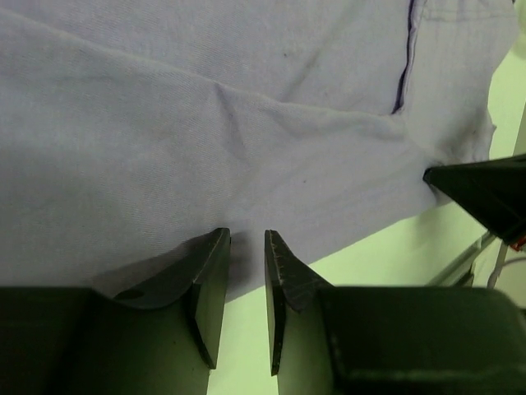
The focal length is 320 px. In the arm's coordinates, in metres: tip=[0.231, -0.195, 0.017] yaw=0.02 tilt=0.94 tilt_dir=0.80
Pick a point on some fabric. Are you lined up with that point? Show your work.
Fabric: pixel (163, 123)
Going straight down, the gripper lands at: (232, 231)
Offset right in the picture ≈ -0.033 m
Offset up in the picture ≈ 0.053 m
Picture right, in the arm's axes = (cos(yaw), sin(yaw)) = (cos(0.02), sin(0.02)) = (1.000, 0.020)
Picture up, in the arm's axes = (-sin(yaw), cos(yaw)) = (-0.020, 1.000)
Move = offset right · picture right + offset up · picture up = -0.033 · (1.000, 0.020) + 0.053 · (-0.020, 1.000) = (-0.034, 0.052) m
Goal = tip + move = (0.231, -0.195) + (-0.034, 0.052) = (0.197, -0.143) m
Length of the move = √((-0.034)² + 0.052²) = 0.062 m
Lined up (within 0.02 m)? 0.062 ≥ 0.02, so no
